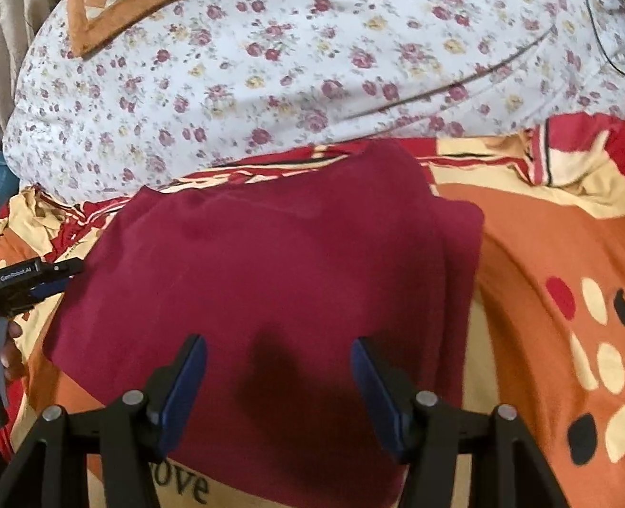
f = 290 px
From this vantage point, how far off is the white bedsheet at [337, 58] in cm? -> 29.9cm
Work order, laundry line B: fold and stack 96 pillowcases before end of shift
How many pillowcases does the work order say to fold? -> The work order says to fold 96 pillowcases.
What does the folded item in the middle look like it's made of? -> It looks like soft fabric.
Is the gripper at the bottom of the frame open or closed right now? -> It's open
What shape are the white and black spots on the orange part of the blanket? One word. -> Oval
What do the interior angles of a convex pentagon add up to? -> They add up to 540 degrees.
